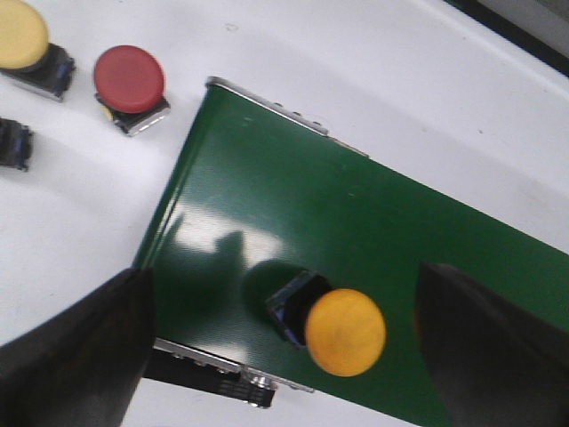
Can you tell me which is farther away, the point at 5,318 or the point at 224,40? The point at 224,40 is farther.
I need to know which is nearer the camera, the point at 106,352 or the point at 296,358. The point at 106,352, it seems.
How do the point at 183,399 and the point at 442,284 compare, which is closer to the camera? The point at 442,284.
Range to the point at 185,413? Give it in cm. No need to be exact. 32 cm from the camera.
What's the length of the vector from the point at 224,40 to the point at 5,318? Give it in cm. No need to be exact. About 25 cm, straight-line.
